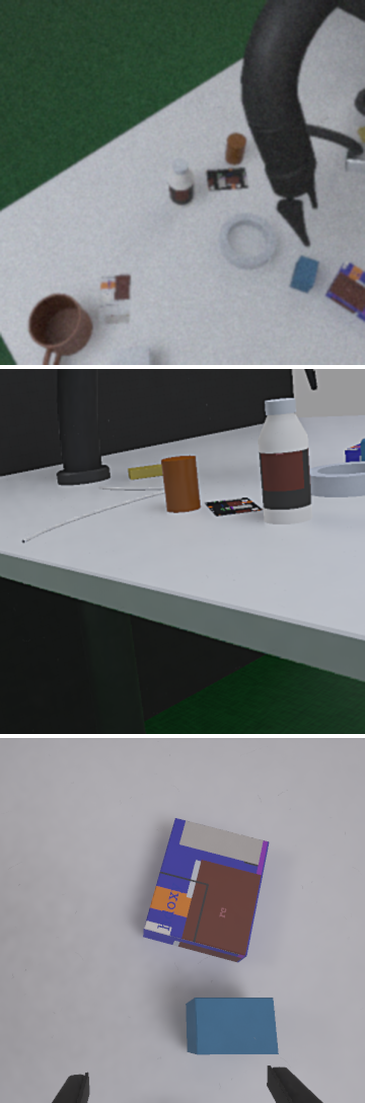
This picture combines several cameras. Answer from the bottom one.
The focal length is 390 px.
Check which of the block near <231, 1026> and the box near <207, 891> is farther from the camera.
box
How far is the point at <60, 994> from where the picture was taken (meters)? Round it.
0.26
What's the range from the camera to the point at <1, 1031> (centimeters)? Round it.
25
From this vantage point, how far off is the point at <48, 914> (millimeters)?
278
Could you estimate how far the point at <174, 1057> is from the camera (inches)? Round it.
10
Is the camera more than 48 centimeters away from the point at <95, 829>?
no
